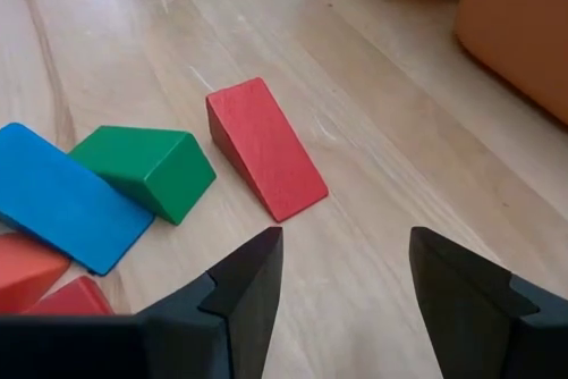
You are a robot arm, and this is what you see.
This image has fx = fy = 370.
Query: Of two statements, 'the green block at (152, 162) is left of the centre' and 'the green block at (152, 162) is right of the centre', which is false, the second or the first?
Result: the second
Query: If a laser pointer's dot moved from the red block at (253, 133) to the green block at (152, 162) on a screen displaying this picture, would it travel right or left?
Result: left
